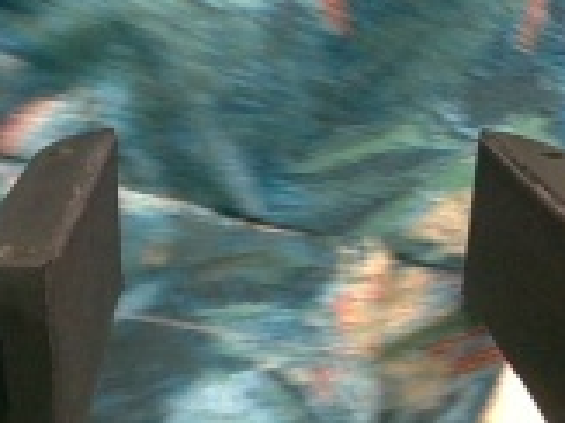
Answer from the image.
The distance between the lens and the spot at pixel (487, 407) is 11.3 centimetres.
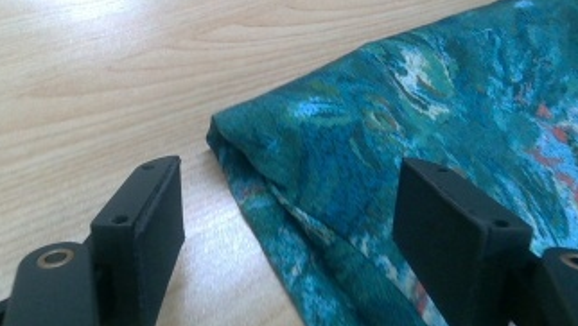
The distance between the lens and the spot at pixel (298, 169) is 12.3 centimetres.
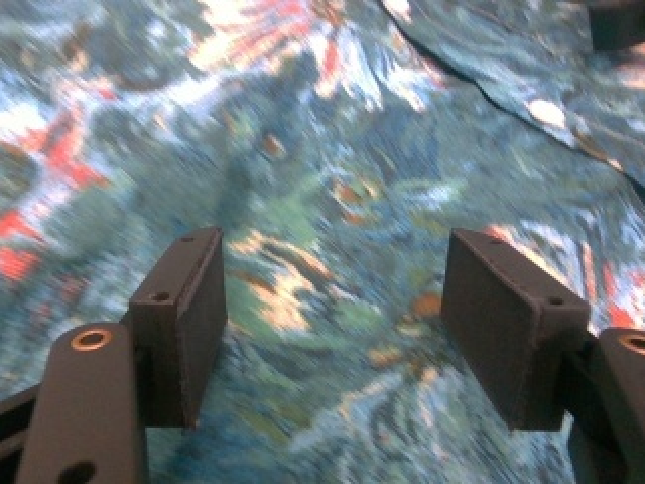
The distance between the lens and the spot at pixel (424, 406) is 10.6 centimetres.
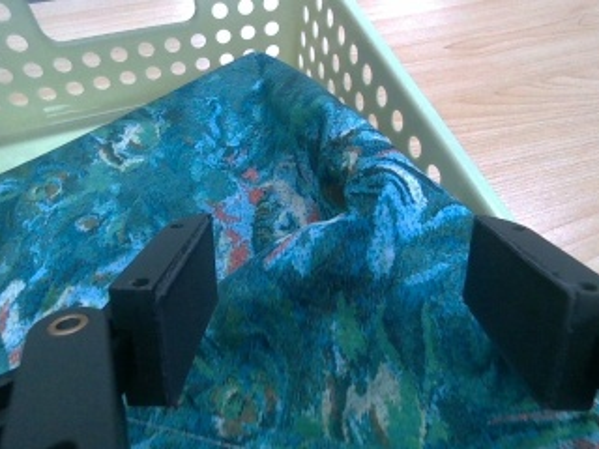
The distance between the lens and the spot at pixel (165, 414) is 11.8 centimetres.
